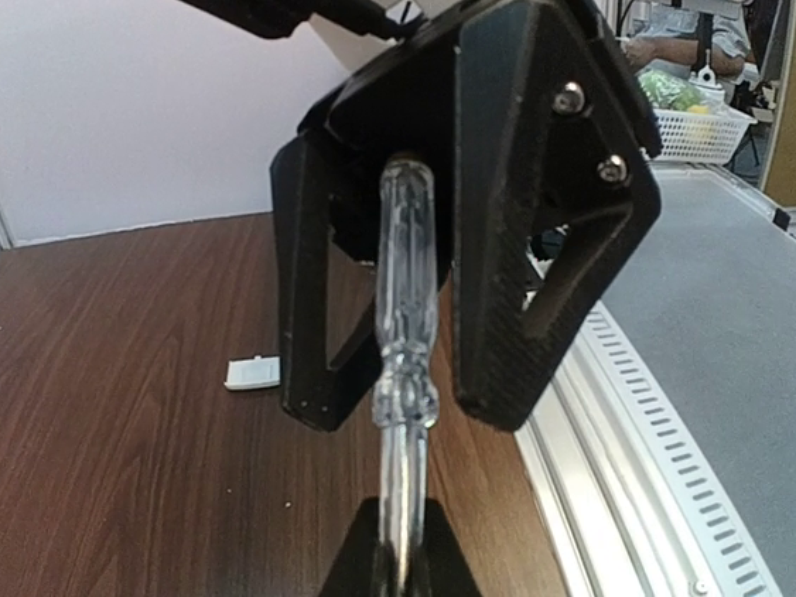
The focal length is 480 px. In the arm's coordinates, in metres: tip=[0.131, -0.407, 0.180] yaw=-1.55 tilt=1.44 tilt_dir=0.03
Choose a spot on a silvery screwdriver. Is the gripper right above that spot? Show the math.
Silvery screwdriver: at (405, 300)
Where the gripper would land: (400, 518)
Offset right in the image ≈ 0.004 m
Offset up in the image ≈ 0.026 m
Image right, in the arm's axes = (cos(yaw), sin(yaw)) = (cos(-1.55), sin(-1.55)) = (0.021, -1.000)
Image up, in the arm's axes = (-sin(yaw), cos(yaw)) = (1.000, 0.021)
Move = offset right × image right + offset up × image up = 0.004 × (0.021, -1.000) + 0.026 × (1.000, 0.021) = (0.026, -0.003) m
New position = tip + move = (0.131, -0.407) + (0.026, -0.003) = (0.157, -0.410) m
Distance to move = √(0.026² + (-0.003)²) = 0.026 m
Lined up (within 0.02 m)? 0.026 ≥ 0.02, so no
